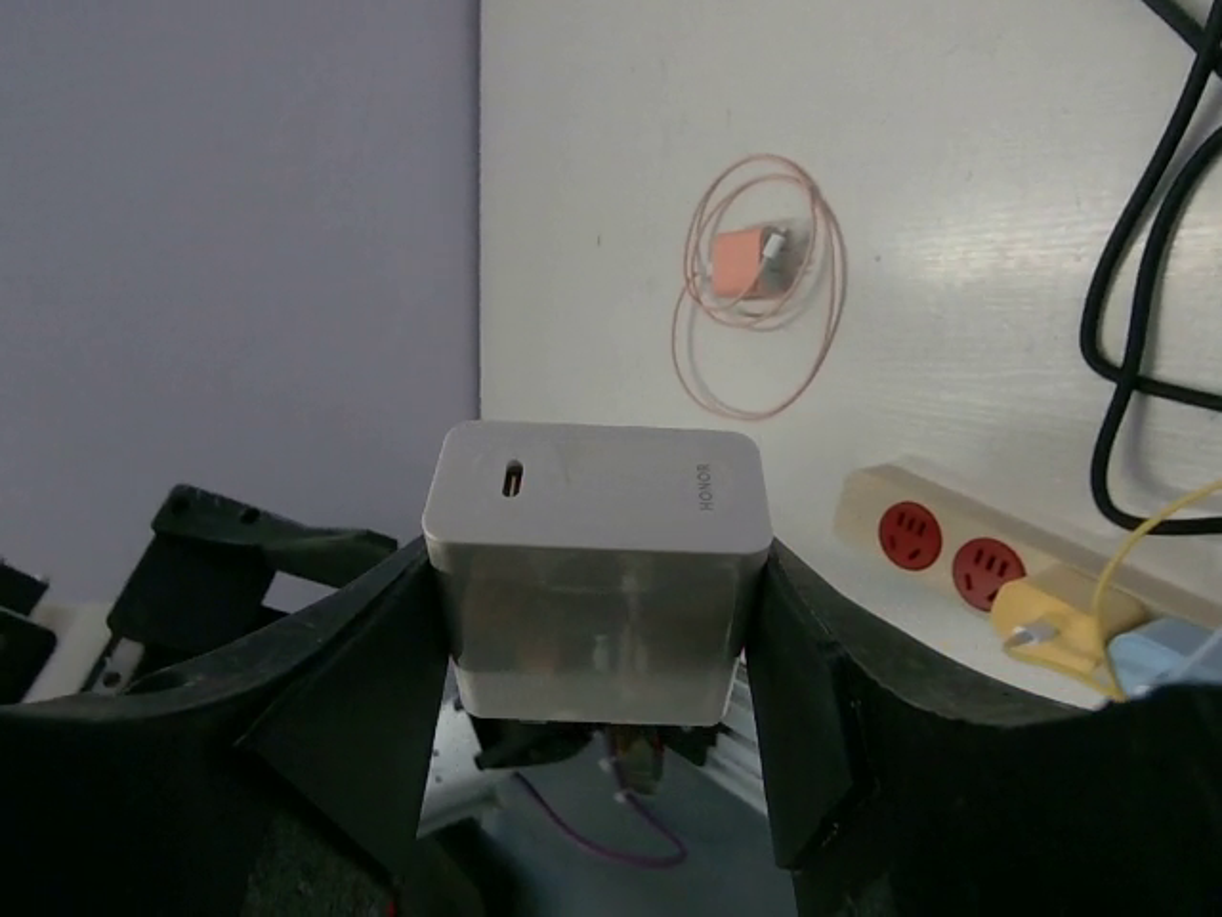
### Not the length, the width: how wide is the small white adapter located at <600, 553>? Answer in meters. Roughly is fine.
roughly 0.05m

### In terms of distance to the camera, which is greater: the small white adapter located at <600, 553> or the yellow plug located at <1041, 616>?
the yellow plug

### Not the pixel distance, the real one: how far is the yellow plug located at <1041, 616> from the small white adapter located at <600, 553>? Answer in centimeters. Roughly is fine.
roughly 26cm

